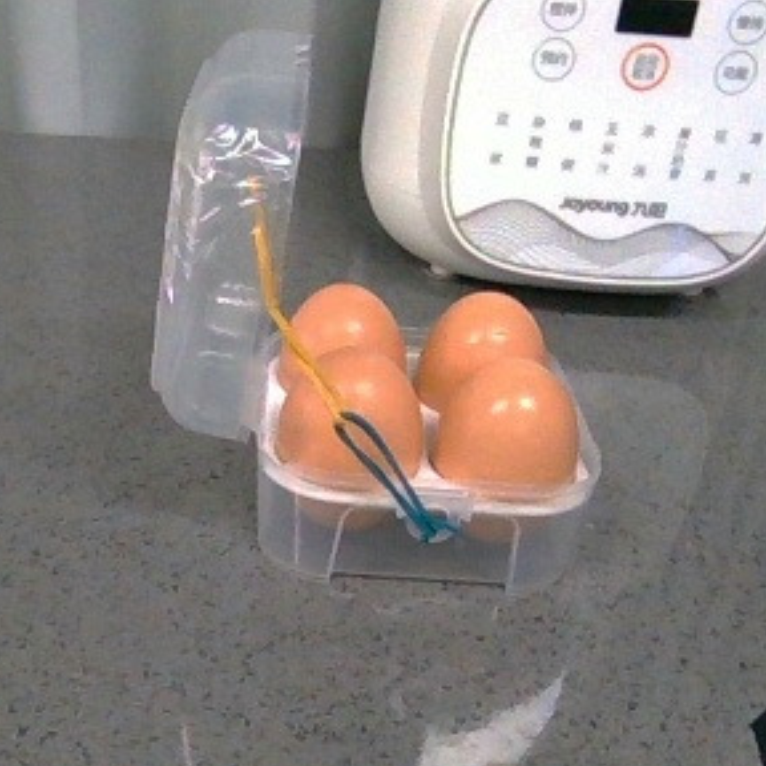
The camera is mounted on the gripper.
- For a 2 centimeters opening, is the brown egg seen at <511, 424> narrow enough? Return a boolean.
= False
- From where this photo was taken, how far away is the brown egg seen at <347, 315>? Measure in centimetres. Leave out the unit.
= 32.1
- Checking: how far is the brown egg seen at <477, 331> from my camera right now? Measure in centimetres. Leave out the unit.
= 30.6
